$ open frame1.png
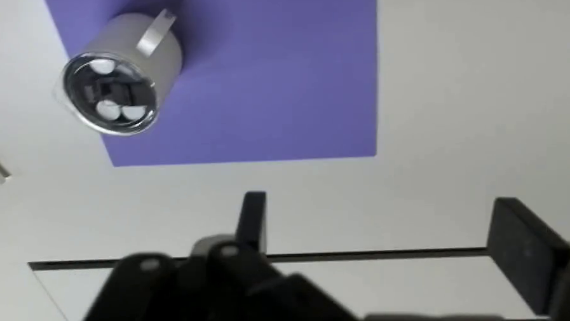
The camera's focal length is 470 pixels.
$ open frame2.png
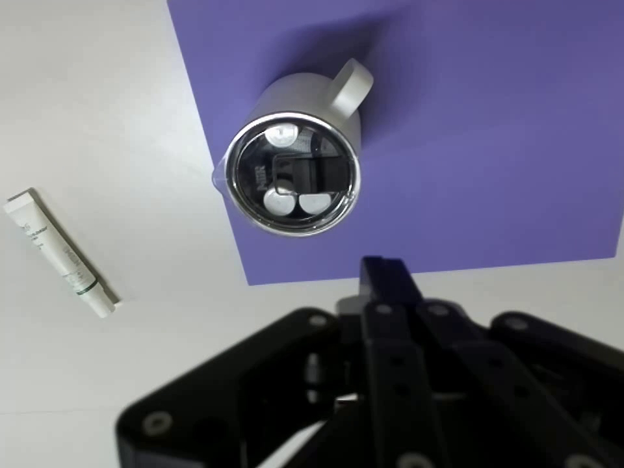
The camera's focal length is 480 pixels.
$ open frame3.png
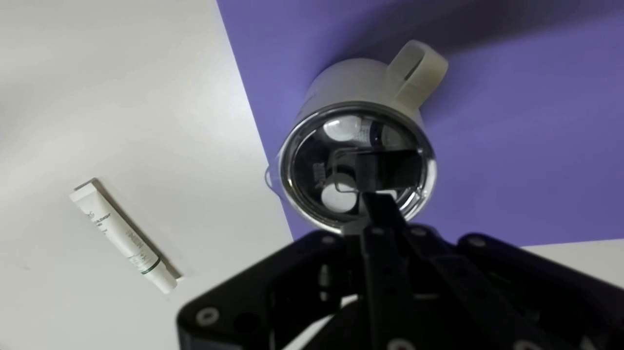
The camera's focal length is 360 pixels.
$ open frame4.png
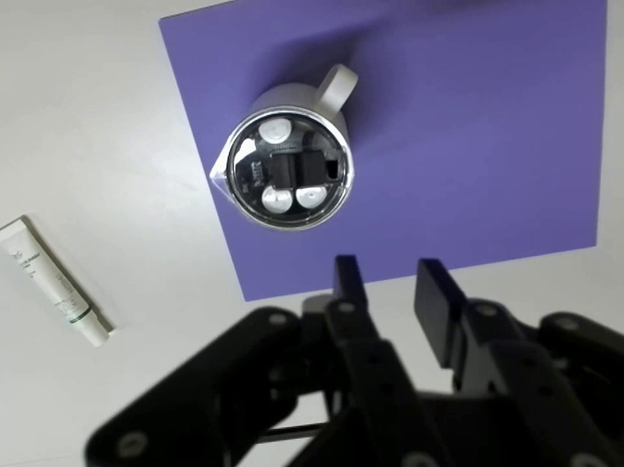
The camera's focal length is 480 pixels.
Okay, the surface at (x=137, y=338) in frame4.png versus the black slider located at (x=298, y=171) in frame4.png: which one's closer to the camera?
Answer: the black slider located at (x=298, y=171) in frame4.png
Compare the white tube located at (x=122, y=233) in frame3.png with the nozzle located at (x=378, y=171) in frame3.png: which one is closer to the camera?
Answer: the nozzle
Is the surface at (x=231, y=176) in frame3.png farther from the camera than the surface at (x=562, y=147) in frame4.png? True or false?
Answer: false
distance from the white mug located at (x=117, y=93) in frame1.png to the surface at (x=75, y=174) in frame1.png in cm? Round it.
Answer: 24 centimetres
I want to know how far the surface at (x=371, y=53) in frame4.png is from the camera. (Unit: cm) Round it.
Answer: 37 centimetres
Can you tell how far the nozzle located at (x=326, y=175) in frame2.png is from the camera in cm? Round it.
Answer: 30 centimetres
